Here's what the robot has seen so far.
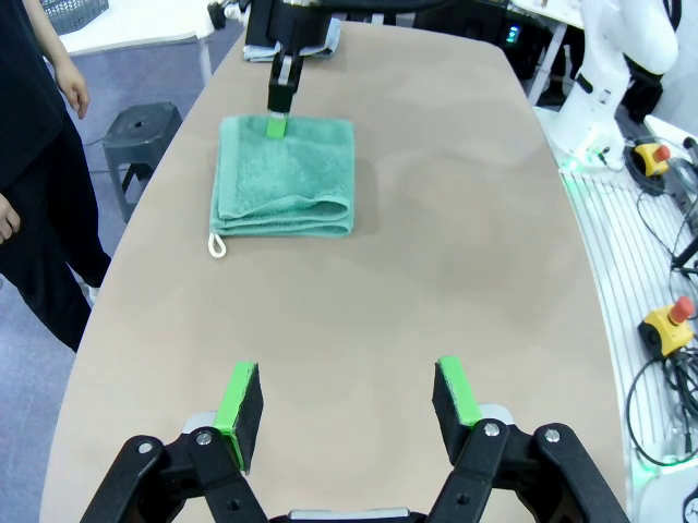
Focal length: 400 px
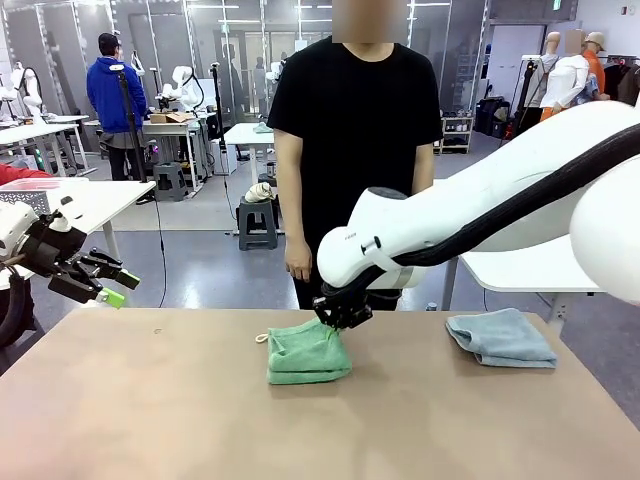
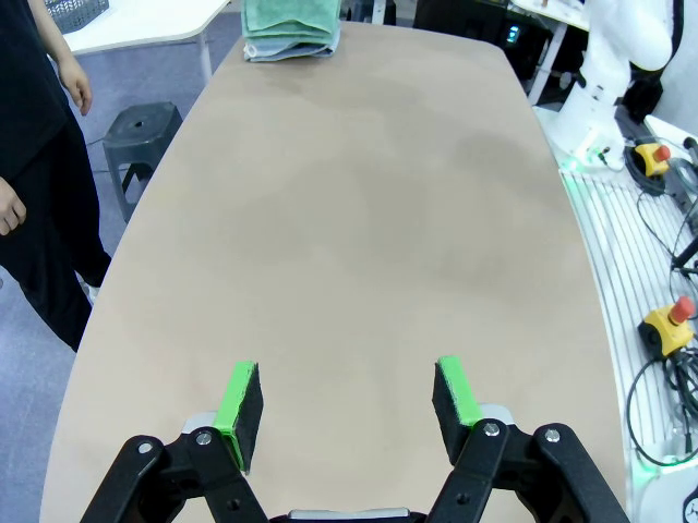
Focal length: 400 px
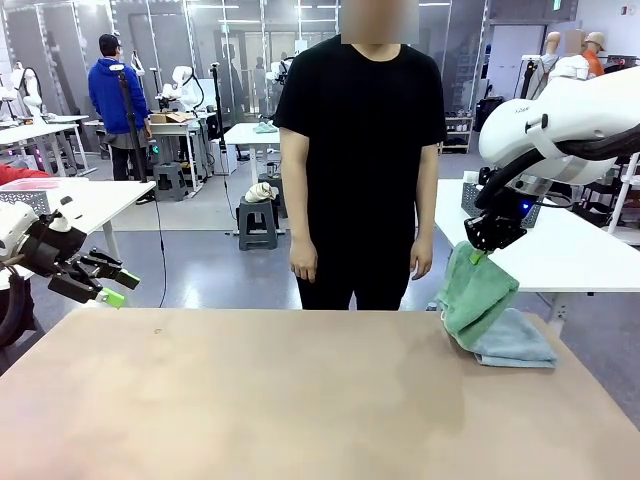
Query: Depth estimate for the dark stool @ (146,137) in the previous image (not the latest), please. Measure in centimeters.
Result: 122.8
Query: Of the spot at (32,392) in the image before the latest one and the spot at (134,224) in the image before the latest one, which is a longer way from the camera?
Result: spot at (32,392) in the image before the latest one
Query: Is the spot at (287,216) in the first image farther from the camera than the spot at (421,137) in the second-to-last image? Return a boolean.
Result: False
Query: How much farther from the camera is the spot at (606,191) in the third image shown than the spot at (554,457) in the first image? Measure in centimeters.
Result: 67.0
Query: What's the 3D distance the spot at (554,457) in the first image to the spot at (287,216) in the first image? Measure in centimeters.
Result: 38.9
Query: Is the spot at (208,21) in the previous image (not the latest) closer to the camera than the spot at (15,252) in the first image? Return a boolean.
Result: False
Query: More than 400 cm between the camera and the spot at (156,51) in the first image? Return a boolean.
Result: False
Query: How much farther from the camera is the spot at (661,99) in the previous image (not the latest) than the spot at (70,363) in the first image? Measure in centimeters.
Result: 80.2
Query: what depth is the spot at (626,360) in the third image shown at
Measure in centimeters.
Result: 53.4
